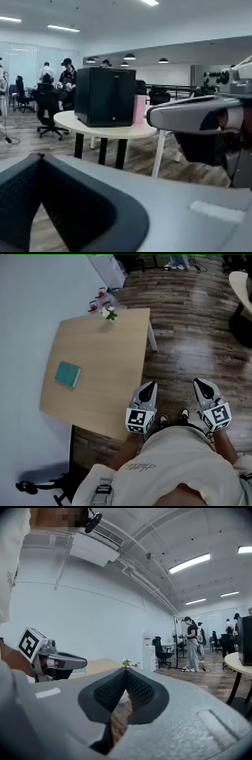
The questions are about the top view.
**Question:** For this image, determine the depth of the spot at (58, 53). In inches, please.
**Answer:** 181.3 inches

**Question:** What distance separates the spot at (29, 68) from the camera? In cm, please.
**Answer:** 415.5 centimeters

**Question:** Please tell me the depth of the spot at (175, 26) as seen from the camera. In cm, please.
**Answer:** 449.7 centimeters

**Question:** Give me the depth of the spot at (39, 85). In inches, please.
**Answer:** 95.5 inches

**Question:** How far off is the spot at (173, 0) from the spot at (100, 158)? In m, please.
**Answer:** 4.646 meters

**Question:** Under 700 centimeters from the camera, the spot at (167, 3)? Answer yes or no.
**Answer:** Yes

